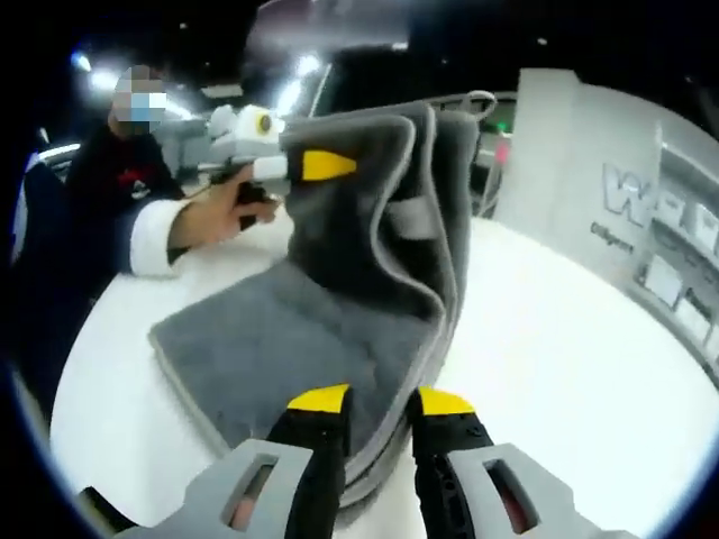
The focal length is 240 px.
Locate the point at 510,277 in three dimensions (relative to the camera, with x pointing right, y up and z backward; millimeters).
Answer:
(233, 4, -360)

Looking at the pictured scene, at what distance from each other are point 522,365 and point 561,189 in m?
2.51

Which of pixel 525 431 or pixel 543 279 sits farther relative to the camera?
pixel 543 279

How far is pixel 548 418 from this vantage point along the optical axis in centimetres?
12.3

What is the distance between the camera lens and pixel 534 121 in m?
1.66

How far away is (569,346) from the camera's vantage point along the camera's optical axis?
0.21 metres

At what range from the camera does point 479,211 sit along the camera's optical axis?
245.0 cm

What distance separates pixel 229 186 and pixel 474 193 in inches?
109.99

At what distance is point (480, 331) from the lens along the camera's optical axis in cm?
21.6

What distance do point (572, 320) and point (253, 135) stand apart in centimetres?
47.8

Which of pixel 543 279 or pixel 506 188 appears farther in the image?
pixel 506 188

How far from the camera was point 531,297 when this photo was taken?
30.9 centimetres

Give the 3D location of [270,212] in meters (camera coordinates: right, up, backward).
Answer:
(-0.128, 0.084, -0.267)

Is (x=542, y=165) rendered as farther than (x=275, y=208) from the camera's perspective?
Yes

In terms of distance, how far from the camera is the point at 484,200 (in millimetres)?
2365

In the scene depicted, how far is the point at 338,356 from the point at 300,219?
143 millimetres

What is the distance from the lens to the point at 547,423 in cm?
11.9

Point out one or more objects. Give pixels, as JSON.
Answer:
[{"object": "table", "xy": [584, 370]}]
